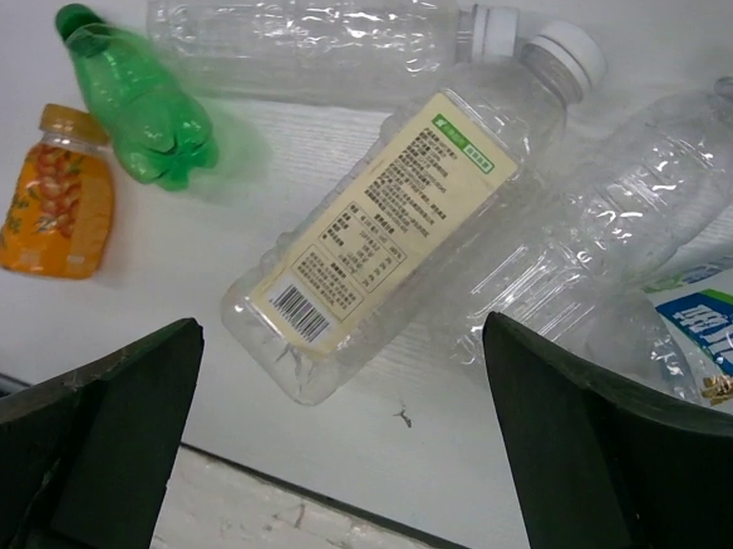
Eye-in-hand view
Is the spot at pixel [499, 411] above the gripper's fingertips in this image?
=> No
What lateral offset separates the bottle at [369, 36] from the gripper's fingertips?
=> Right by 1.2 cm
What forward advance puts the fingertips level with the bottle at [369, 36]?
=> 19.6 cm
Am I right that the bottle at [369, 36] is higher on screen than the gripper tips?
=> Yes
